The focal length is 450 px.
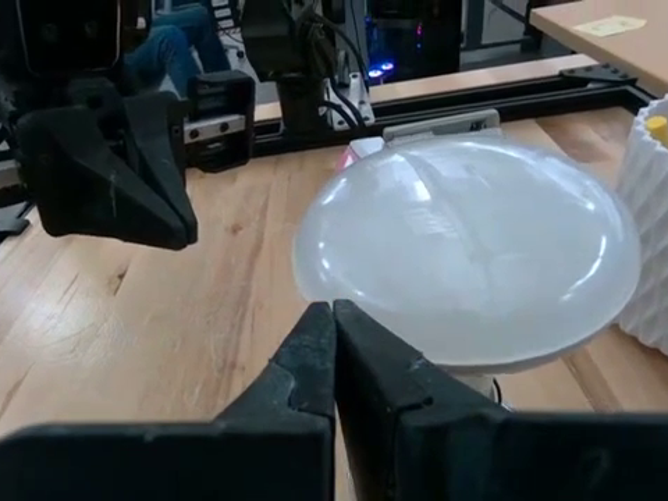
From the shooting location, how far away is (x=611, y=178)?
1.422 ft

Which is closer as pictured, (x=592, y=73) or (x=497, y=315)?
(x=497, y=315)

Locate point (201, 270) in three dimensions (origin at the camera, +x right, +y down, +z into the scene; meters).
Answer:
(-0.121, 0.018, 0.398)

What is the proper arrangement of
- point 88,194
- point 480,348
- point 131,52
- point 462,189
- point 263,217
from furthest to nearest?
point 263,217, point 131,52, point 88,194, point 462,189, point 480,348

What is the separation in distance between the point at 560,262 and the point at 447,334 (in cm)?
3.8

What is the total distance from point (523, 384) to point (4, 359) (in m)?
0.382

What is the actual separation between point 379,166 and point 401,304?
0.191 feet

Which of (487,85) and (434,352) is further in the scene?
(487,85)

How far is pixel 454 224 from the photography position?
144 millimetres

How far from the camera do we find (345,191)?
16.0 cm

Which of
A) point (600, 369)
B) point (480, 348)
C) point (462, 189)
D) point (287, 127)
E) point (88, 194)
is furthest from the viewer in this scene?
point (287, 127)

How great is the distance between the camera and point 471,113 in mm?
540

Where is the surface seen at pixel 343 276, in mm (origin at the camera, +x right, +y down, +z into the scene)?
(2, 8, 138)

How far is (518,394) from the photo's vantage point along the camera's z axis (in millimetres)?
274

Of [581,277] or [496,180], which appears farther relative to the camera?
[496,180]

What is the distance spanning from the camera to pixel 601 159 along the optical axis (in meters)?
0.461

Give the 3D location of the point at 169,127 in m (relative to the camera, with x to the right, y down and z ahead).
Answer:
(-0.078, -0.058, 0.205)

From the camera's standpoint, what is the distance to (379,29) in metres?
2.166

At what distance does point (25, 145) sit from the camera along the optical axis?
0.550ft

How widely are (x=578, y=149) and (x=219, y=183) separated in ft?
1.267

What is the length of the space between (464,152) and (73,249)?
1.413ft

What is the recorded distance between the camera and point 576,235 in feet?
0.438

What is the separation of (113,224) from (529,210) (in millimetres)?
158
